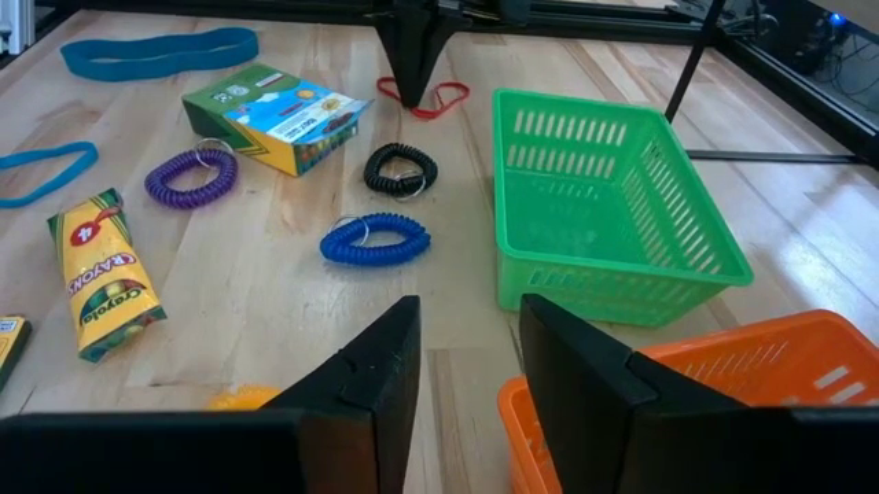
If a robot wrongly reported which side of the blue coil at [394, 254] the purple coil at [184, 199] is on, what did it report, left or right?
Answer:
right
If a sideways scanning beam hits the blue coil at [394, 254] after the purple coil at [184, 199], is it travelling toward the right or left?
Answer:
right
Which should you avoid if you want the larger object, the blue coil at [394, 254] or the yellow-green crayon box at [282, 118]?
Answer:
the blue coil
